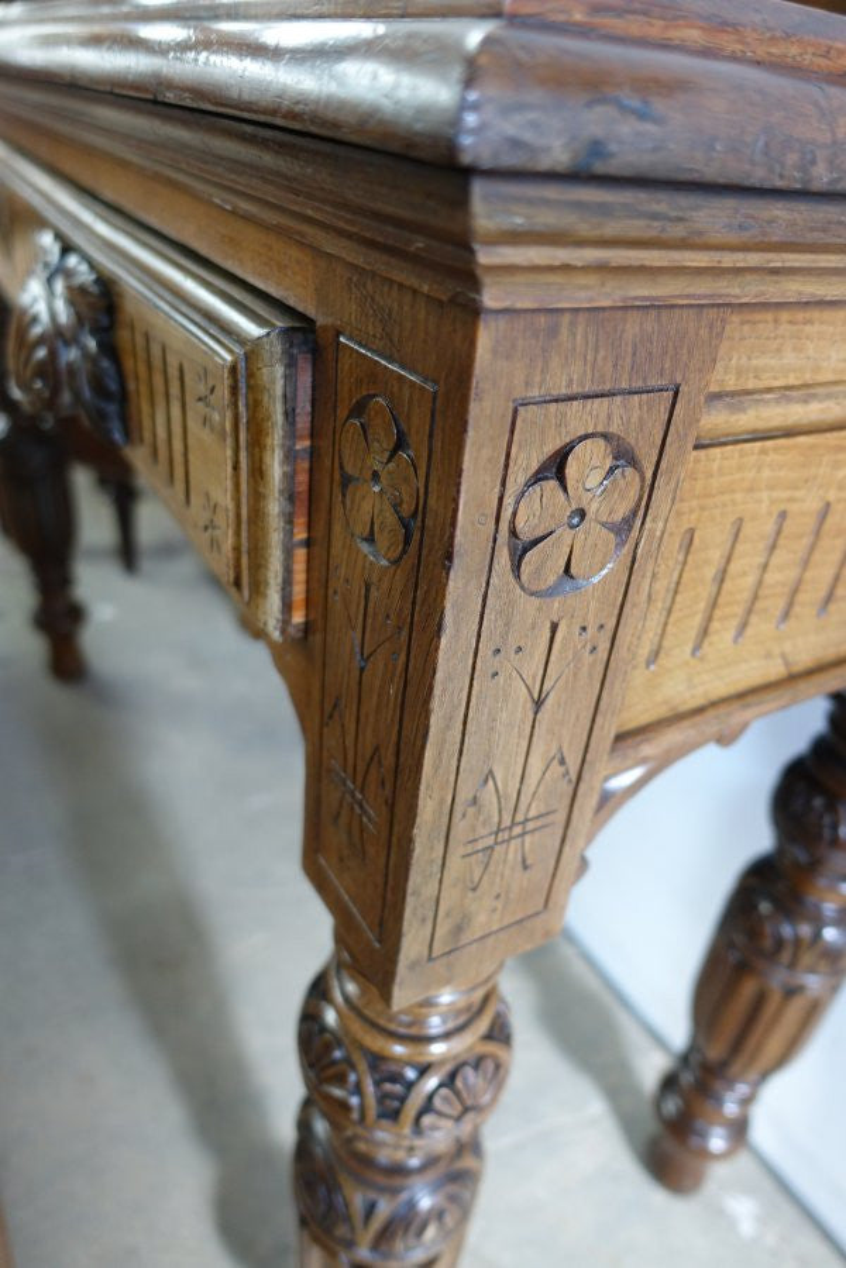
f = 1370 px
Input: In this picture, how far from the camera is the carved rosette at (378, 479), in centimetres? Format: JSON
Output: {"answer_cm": 34.7}
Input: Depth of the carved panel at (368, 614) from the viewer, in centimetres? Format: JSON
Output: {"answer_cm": 37.1}
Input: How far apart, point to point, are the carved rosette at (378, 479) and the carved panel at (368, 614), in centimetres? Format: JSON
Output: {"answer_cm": 4.1}
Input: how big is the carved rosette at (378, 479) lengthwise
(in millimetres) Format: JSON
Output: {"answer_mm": 44}
